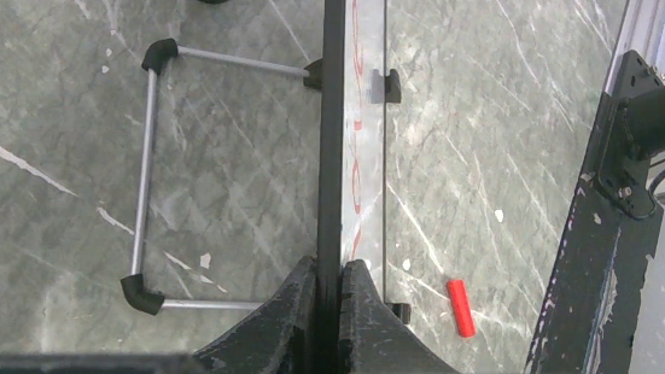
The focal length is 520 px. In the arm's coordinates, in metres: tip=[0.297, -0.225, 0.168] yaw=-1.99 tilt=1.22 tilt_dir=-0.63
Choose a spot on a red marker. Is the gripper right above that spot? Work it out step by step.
Red marker: at (454, 286)
Spot straight below the gripper: (196, 307)
Offset right in the picture: about 0.181 m
Offset up in the picture: about 0.024 m
Picture right, in the arm's axes = (cos(yaw), sin(yaw)) = (cos(-1.99), sin(-1.99)) = (-0.407, -0.913)
Picture up, in the arm's axes = (-sin(yaw), cos(yaw)) = (0.913, -0.407)
Move = offset right * picture right + offset up * picture up = 0.181 * (-0.407, -0.913) + 0.024 * (0.913, -0.407) = (-0.052, -0.175) m
New position = tip + move = (0.297, -0.225) + (-0.052, -0.175) = (0.245, -0.400) m
Distance to move = sqrt((-0.052)^2 + (-0.175)^2) = 0.183 m
Lined up (within 0.02 m)? 0.183 >= 0.02, so no
